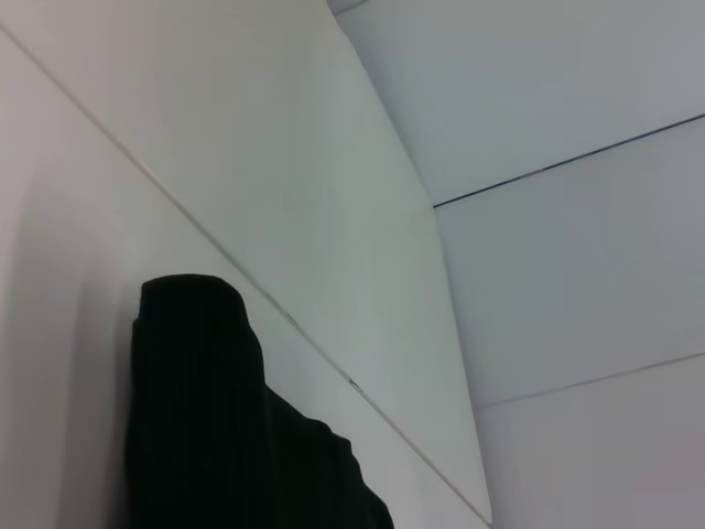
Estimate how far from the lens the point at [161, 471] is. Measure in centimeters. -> 26.0 cm.
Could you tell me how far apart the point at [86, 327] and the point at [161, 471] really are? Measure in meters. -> 0.064 m.
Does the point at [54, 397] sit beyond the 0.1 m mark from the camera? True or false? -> True.
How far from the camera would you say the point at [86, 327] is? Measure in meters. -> 0.268 m.
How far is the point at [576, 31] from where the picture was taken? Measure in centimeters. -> 94.2 cm.
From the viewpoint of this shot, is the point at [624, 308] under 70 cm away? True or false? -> False.
